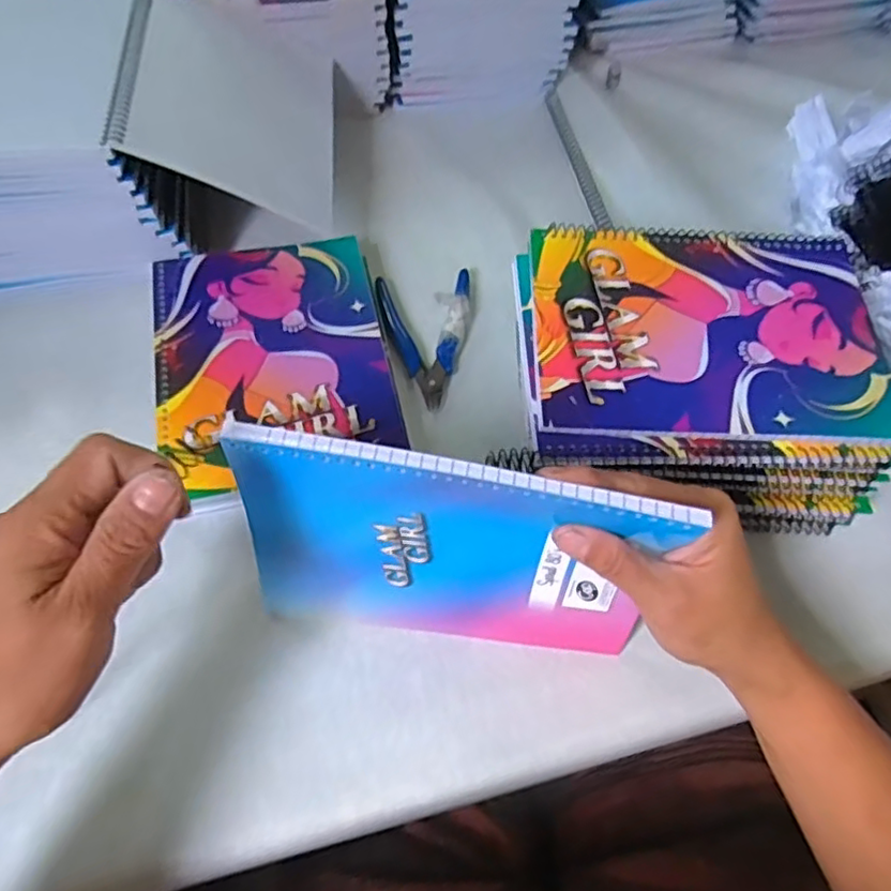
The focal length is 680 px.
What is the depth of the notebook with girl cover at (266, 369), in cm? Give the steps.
Opposite edges: (156, 387), (383, 332)
Actual span parallel to the image plane ≈ 15.7 cm
Apparent span = √((383 − 156)² + (387 − 332)²) = 234 px
Depth = focal length × actual span / apparent span = 680 × 15.7 / 234 = 45.6 cm
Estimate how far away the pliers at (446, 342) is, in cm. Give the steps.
Opposite edges: (464, 268), (430, 409)
Actual span parallel to the image plane ≈ 10.3 cm
Apparent span = √((464 − 430)² + (409 − 268)²) = 145 px
Depth = focal length × actual span / apparent span = 680 × 10.3 / 145 = 48.3 cm
